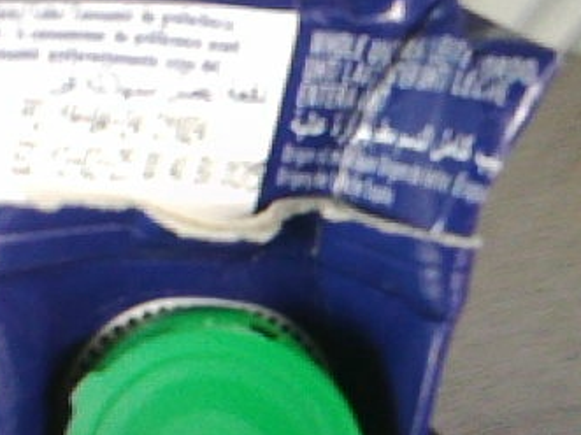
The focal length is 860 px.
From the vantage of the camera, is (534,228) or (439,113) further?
(534,228)

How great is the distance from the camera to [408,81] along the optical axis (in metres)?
0.084

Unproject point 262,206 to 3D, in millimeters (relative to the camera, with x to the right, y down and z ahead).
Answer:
(-3, -1, 88)

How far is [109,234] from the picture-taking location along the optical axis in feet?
0.270

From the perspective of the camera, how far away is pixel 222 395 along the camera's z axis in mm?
78

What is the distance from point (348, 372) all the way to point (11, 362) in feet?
0.117

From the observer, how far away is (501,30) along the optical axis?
0.082 metres

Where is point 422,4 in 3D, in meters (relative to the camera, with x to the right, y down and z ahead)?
(0.012, -0.020, 0.083)

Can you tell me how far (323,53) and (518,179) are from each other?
0.805m

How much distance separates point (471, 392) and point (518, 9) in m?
0.364

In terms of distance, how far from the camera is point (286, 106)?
0.275ft

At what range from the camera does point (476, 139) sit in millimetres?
80

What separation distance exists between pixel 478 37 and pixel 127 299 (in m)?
0.042

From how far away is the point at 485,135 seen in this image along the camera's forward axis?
3.15 inches

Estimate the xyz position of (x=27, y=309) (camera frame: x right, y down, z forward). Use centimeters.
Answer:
(-2.5, 0.9, 8.0)

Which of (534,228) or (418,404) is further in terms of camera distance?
(534,228)

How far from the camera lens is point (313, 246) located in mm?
91

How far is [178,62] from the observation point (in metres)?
0.079
